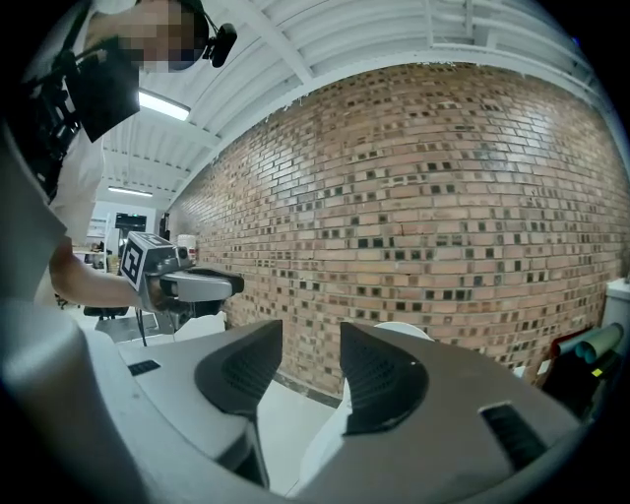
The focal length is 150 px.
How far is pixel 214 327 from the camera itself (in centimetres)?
115.7

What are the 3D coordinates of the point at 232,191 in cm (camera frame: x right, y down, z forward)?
(-79.7, -59.5, 138.2)

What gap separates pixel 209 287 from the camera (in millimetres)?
164

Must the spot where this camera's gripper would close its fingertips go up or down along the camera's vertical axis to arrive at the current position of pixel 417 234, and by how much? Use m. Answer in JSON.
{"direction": "up", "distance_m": 0.118}

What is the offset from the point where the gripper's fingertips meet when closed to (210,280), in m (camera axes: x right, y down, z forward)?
(-0.120, -0.013, 0.059)

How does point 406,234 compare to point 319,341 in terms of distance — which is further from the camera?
point 319,341

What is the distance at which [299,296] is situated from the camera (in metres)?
0.92

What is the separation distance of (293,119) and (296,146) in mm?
324

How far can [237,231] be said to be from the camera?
1288 mm

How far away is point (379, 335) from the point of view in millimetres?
76

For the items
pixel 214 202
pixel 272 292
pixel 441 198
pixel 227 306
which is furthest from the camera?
pixel 214 202

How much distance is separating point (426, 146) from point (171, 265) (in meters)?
1.06

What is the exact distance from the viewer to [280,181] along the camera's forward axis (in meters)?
1.04

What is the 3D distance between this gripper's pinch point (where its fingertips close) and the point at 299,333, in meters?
0.95

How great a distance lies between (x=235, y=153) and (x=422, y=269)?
2014 millimetres

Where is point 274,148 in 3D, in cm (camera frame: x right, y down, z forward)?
(-30.2, -85.8, 110.4)

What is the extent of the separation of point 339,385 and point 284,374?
17.47 inches

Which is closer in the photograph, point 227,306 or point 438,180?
point 438,180

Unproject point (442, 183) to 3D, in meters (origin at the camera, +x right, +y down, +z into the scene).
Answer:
(0.633, -0.311, 0.532)

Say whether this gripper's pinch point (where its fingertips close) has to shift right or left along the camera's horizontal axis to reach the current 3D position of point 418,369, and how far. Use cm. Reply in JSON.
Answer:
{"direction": "right", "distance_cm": 5.1}

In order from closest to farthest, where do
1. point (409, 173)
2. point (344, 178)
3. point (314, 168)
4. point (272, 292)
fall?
point (409, 173), point (344, 178), point (314, 168), point (272, 292)

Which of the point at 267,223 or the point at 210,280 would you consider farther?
the point at 267,223

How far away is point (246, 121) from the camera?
1407mm

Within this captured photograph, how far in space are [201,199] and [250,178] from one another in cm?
125.4

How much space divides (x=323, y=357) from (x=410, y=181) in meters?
1.12

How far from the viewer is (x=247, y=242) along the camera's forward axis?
1.20m

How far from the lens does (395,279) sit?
64.4cm
